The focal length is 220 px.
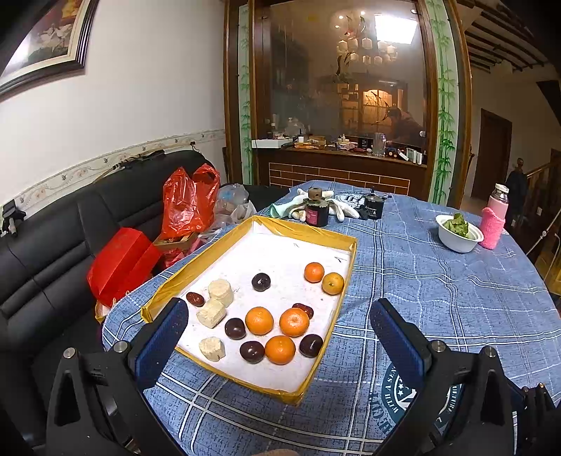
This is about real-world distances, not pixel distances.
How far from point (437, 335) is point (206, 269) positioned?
1.271 feet

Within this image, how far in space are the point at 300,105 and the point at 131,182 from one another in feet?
4.05

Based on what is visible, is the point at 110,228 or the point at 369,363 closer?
the point at 369,363

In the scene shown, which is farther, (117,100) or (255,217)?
(117,100)

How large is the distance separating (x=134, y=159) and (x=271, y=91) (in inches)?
43.45

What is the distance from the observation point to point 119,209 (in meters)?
0.85

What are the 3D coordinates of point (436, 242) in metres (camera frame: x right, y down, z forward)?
(0.400, 0.017, 0.443)

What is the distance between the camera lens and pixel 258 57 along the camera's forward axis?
117.8cm

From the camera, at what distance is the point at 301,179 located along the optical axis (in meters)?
1.42

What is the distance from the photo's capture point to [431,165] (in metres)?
1.03

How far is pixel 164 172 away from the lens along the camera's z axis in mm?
1122

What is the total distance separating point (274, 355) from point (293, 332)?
0.134ft

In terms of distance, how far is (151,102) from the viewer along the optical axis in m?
1.06

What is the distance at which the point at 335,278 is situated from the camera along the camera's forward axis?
304 mm

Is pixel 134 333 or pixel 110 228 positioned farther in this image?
pixel 110 228

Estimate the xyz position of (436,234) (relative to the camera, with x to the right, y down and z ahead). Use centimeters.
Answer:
(43.0, -0.4, 47.8)

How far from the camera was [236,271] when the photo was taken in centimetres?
36.4
